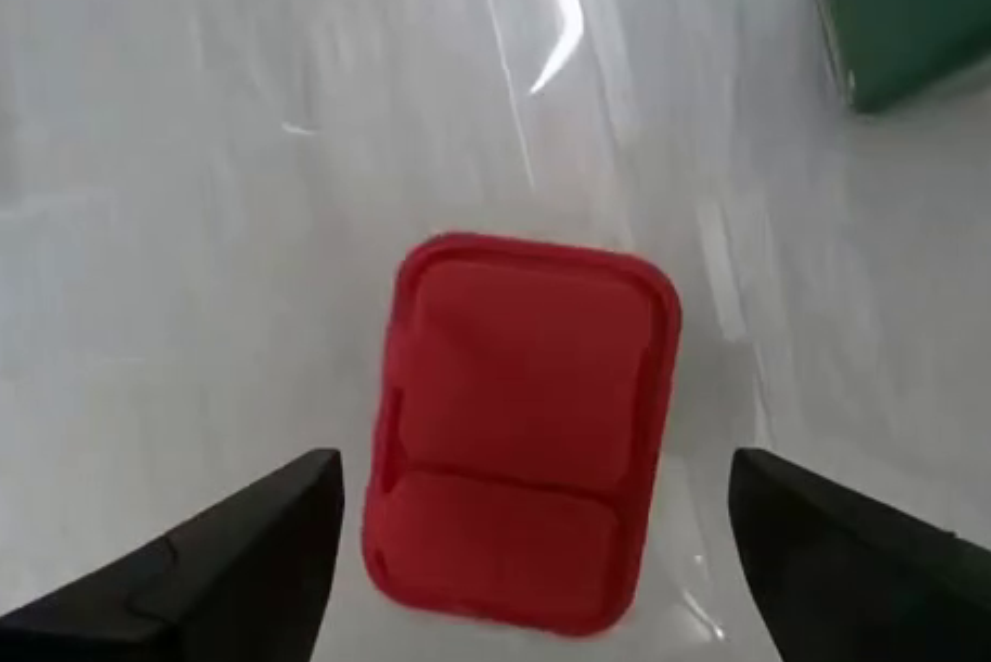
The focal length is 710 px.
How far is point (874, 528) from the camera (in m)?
0.077
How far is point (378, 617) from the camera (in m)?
0.208
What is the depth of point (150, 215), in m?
0.205
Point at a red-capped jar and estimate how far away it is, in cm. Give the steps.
Location: (525, 433)
Edges: (483, 619), (549, 243)
Apparent span = sqrt((549 - 483)^2 + (619 - 243)^2) = 382 px
True span: about 6.3 cm
Depth = focal length * true span / apparent span = 710 * 6.3 / 382 = 11.7 cm
